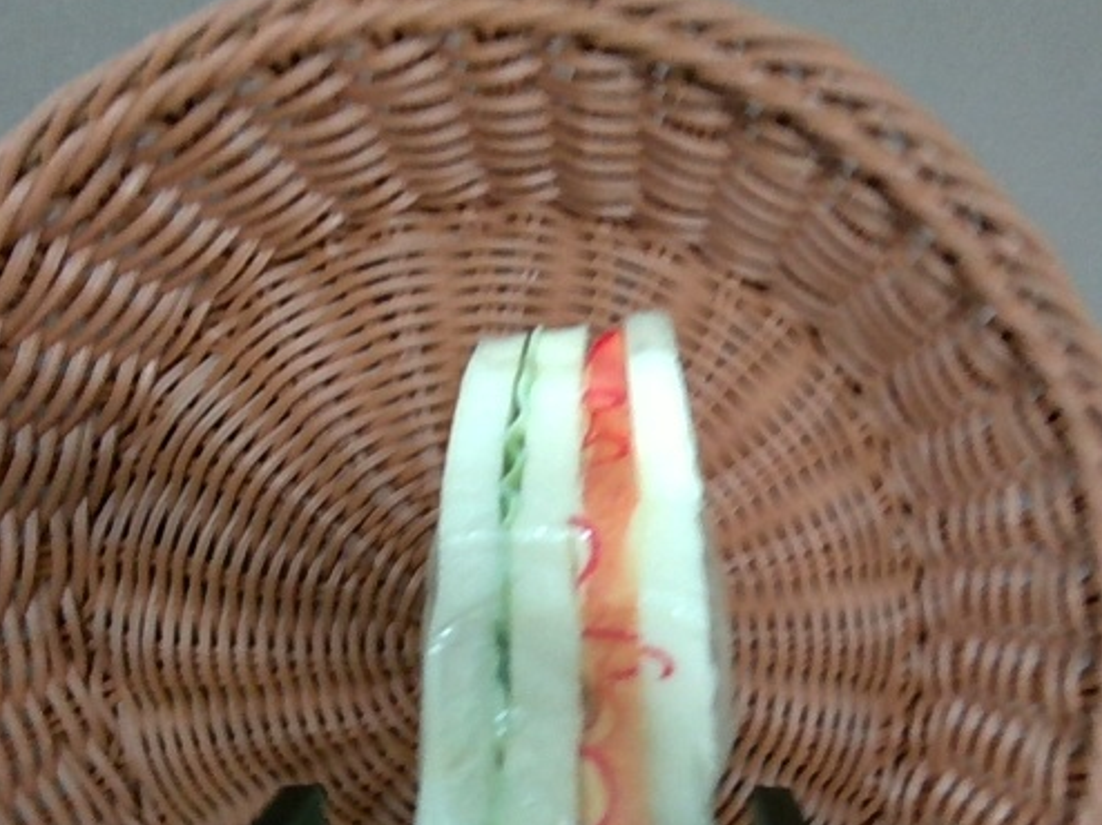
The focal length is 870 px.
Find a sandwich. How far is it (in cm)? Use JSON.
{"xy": [569, 656], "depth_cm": 14.3}
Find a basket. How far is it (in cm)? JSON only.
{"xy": [179, 502], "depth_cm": 22.2}
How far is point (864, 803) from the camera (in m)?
0.234
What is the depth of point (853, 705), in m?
0.233
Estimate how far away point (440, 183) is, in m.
0.208
